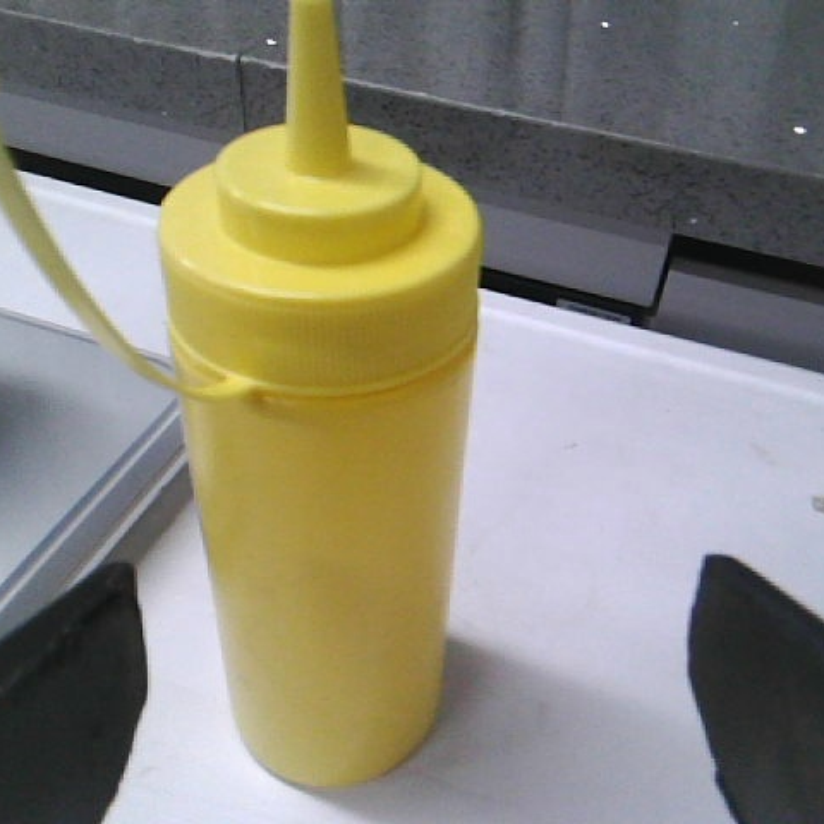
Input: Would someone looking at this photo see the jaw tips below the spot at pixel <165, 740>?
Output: No.
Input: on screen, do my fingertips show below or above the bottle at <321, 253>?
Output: Below.
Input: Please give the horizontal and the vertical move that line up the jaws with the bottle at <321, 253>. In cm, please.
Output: Left 1.9 cm / up 4.3 cm.
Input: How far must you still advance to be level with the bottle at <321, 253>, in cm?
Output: 4.2 cm.
